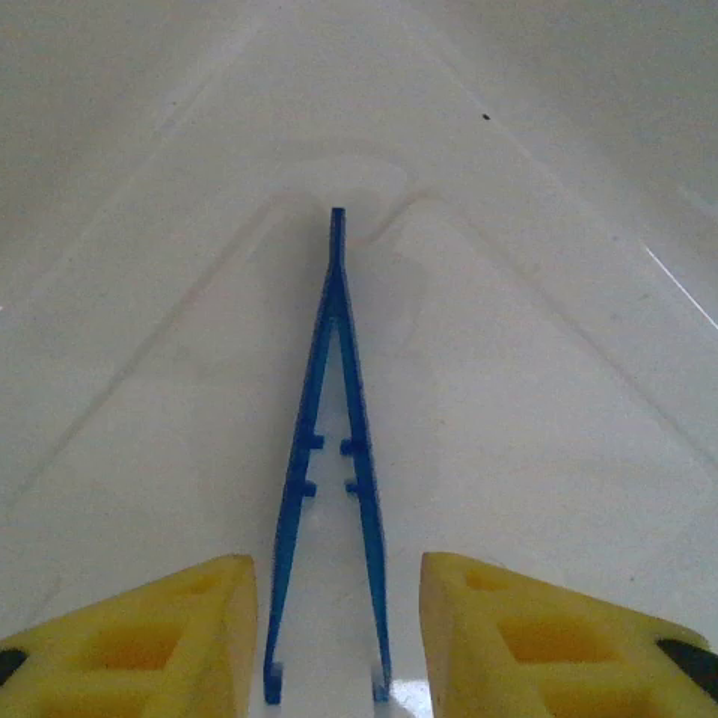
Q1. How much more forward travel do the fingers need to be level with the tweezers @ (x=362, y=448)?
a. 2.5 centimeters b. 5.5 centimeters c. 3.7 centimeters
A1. c

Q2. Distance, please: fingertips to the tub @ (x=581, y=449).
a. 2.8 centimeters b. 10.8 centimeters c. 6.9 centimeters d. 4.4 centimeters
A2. c

